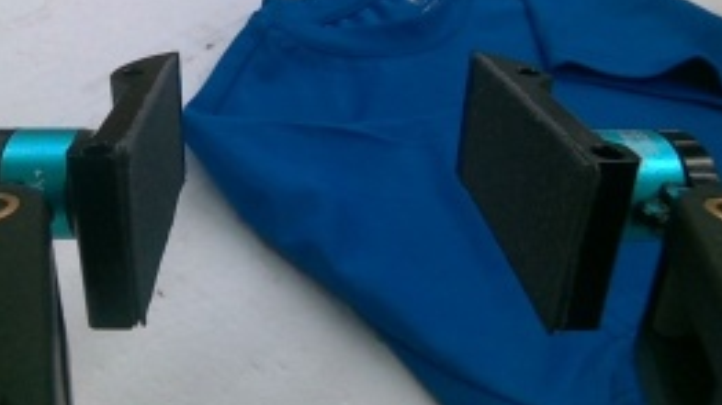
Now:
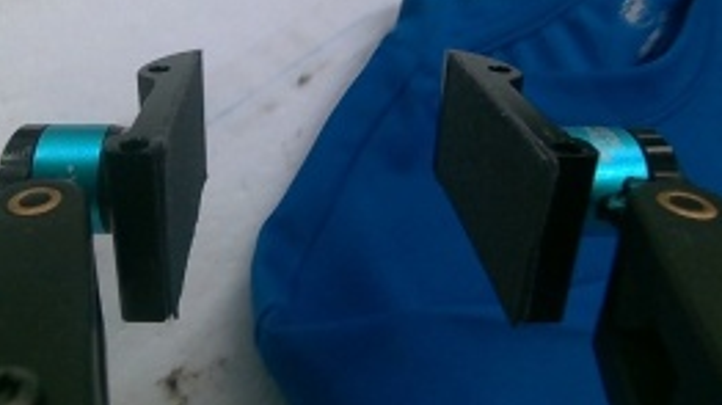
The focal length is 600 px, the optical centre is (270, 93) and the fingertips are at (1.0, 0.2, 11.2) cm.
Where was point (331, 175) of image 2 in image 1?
[224, 82]
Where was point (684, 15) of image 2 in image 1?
out of view
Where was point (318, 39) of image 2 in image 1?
[218, 27]
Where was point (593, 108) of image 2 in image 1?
[385, 45]
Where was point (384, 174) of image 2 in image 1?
[256, 82]
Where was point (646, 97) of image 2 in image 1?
[418, 37]
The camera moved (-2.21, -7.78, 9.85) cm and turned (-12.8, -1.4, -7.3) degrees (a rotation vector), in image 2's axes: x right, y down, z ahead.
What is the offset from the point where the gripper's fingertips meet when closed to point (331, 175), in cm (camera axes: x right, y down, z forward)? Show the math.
Same point in image 1: (224, 82)
Lens distortion: small
Without the rotation = (224, 82) rotated by (12.8, 1.4, 7.3) degrees = (248, -60)
Disparity in y = -60 - 175 = -235 px
Pixels from centre = -60 - 93 = -153 px
Depth = (focal length * move down - pixels from centre * move ahead) / disparity = (600 * (-7.78) - (-153) * 9.85) / (-235) = (-4668 - (-1507.05)) / (-235) = -3160.95 / (-235) = 13.5 cm
Right of the camera = (x - centre x) * depth / focal length = (331 - 270) * 13.5 / 600 = 1.4 cm
Down from the camera = (y - centre y) * depth / focal length = (175 - 93) * 13.5 / 600 = 1.8 cm
Offset = (right, down, depth) - fingertips = (1.4, 1.8, 13.5) - (1.0, 0.2, 11.2) = (0.4, 1.6, 2.3) cm
Would the fingertips close on that exact spot? no
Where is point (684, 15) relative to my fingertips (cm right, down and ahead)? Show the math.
Same point in image 1: out of view, so can't triangulate
Depth ≈ 18.5 cm
Right of the camera ≈ 12.9 cm
Down from the camera ≈ -2.5 cm
Offset = (right, down, depth) - fingertips = (12.9, -2.5, 18.5) - (1.0, 0.2, 11.2) = (11.9, -2.7, 7.3) cm
Would the fingertips close on that exact spot? no
